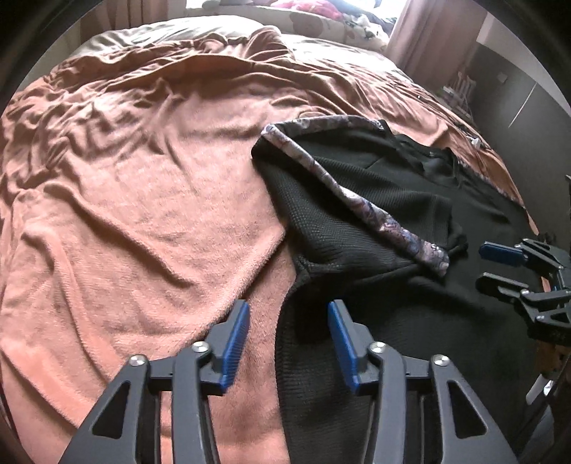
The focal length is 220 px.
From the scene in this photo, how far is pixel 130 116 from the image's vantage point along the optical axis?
194 millimetres

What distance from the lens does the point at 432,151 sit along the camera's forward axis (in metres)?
0.291

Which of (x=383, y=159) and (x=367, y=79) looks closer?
(x=383, y=159)

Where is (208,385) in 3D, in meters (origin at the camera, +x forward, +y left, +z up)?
(0.063, 0.028, -0.049)

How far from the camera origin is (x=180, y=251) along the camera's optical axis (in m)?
0.140

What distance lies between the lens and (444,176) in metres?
0.272

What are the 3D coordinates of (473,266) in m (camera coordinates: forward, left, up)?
(0.178, -0.208, -0.021)

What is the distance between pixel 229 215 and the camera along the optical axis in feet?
0.539

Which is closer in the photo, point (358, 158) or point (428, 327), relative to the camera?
point (428, 327)

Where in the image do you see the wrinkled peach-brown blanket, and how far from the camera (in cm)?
(143, 214), 14.9 cm

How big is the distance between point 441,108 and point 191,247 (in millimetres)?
780

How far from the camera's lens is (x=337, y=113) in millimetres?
264

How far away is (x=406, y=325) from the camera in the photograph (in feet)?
0.449

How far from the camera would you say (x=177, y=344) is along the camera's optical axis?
0.106 metres

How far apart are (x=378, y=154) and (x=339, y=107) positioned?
0.105 metres

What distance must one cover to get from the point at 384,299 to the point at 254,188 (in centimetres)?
13.7

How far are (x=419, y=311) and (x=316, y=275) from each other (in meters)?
0.094

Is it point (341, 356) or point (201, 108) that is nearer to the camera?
point (341, 356)
